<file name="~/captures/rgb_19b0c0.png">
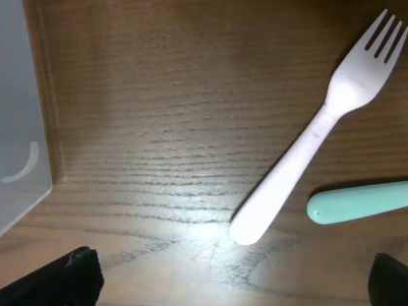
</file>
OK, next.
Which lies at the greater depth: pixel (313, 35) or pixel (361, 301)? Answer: pixel (361, 301)
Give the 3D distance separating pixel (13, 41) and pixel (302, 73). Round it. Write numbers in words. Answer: sixteen centimetres
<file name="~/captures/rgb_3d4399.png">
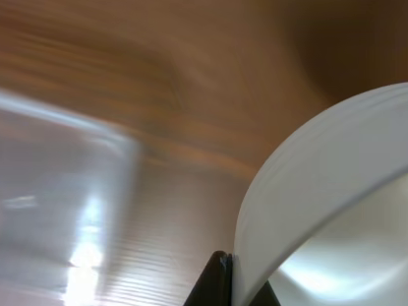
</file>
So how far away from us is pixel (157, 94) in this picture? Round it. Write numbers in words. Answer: thirty centimetres
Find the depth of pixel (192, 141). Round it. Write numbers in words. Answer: thirty centimetres
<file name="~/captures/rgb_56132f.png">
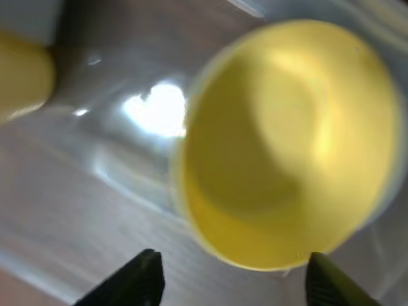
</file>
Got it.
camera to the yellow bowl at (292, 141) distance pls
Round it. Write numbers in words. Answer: nineteen centimetres
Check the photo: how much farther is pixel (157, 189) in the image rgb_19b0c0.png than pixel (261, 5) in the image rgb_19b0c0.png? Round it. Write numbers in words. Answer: four centimetres
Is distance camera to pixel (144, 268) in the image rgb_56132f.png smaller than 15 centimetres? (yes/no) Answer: yes
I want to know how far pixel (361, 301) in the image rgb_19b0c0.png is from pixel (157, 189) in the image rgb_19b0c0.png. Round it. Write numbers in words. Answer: sixteen centimetres
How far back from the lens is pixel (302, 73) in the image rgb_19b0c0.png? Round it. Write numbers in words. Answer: eighteen centimetres
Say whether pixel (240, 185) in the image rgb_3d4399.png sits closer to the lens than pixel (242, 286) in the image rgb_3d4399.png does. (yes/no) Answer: no
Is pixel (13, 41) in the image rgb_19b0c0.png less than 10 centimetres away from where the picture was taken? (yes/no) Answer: no
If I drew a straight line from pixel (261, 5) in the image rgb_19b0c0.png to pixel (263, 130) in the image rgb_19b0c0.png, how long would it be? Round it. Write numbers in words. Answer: seven centimetres
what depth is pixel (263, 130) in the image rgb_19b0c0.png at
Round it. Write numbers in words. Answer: nineteen centimetres
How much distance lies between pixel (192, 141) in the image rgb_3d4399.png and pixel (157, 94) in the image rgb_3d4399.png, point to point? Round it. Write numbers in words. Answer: five centimetres
